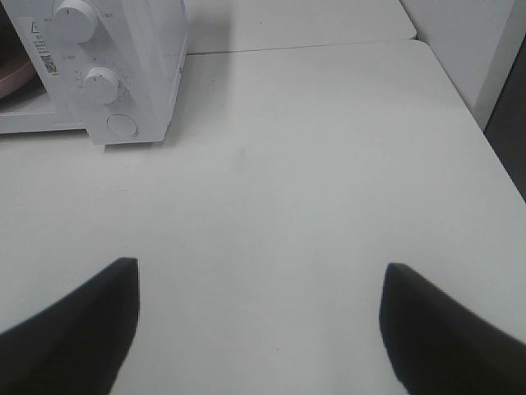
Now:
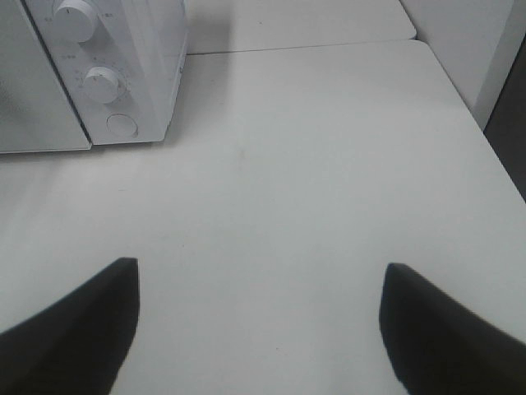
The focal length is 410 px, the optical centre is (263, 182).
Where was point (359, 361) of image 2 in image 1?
[359, 362]
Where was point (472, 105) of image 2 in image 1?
[473, 106]
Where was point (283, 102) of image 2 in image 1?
[284, 102]
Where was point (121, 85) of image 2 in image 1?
[121, 86]
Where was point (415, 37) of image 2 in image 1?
[415, 37]
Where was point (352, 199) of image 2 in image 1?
[352, 199]
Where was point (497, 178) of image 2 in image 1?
[497, 178]
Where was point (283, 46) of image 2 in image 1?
[284, 46]
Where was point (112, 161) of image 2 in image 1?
[112, 161]
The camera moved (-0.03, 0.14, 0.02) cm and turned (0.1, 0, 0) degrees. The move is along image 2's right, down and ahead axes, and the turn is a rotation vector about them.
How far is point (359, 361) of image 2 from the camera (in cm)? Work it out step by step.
In image 1: (359, 362)
Lens distortion: small
Without the rotation = (359, 362) rotated by (-0.1, 0, 0) degrees = (359, 363)
Shift in y = 363 - 361 = 2 px, too small to triangulate
Estimated depth ~ 33.6 cm
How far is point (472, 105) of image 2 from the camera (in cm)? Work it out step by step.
In image 1: (473, 106)
Lens distortion: small
Without the rotation = (473, 106) rotated by (-0.1, 0, 0) degrees = (473, 107)
Shift in y = 107 - 105 = 2 px, too small to triangulate
Estimated depth ~ 55.4 cm
